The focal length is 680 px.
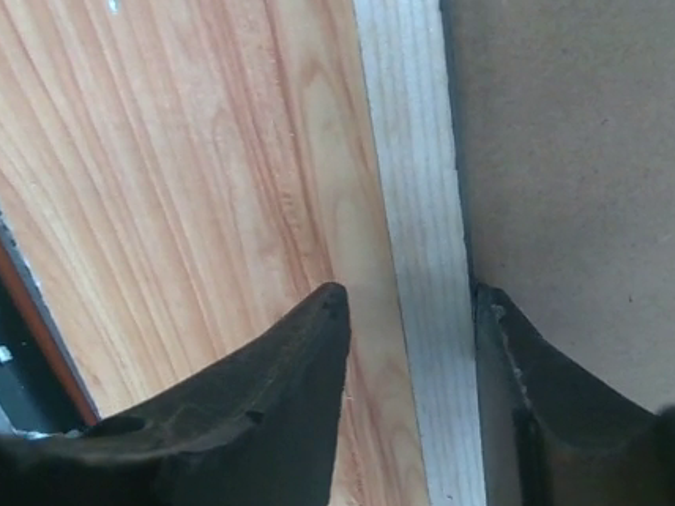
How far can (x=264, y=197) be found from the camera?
15.2 centimetres

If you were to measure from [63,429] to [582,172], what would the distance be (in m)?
0.148

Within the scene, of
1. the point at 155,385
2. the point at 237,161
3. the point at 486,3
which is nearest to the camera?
the point at 486,3

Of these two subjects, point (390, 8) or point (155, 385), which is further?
point (155, 385)

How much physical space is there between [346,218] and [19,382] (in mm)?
95

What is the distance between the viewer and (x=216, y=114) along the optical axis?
5.68 inches

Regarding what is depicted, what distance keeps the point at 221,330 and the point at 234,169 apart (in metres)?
0.042

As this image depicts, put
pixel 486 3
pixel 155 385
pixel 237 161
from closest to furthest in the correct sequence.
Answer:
1. pixel 486 3
2. pixel 237 161
3. pixel 155 385

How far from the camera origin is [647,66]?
0.424 ft

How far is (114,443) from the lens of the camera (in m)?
0.069

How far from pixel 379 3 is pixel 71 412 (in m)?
0.131

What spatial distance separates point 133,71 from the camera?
142mm

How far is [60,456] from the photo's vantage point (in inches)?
1.81

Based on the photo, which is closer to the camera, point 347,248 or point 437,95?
point 437,95

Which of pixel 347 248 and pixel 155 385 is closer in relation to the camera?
pixel 347 248

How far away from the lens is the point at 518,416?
7.6cm

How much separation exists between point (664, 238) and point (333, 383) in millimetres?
83

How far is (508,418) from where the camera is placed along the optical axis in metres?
0.075

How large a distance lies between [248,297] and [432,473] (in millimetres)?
72

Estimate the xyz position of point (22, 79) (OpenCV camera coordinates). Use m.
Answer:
(-0.063, -0.035, 0.144)

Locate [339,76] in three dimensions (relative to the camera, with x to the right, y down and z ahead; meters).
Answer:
(0.001, -0.036, 0.138)

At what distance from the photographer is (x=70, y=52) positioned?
5.54 inches

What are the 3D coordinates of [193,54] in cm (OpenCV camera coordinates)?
(-2.8, -4.0, 13.9)
